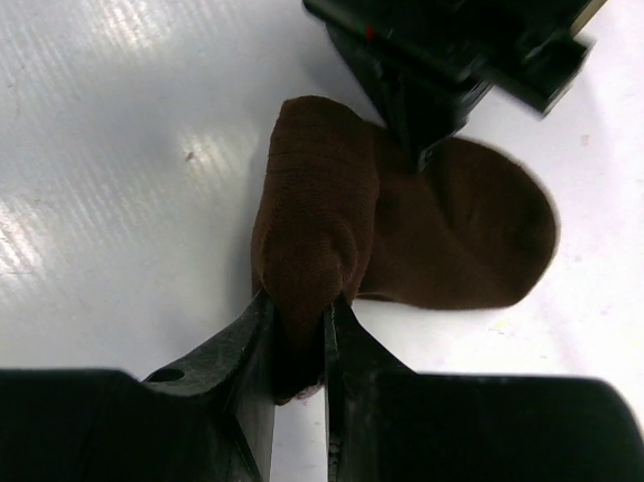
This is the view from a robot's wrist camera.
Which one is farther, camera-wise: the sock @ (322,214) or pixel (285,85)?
pixel (285,85)
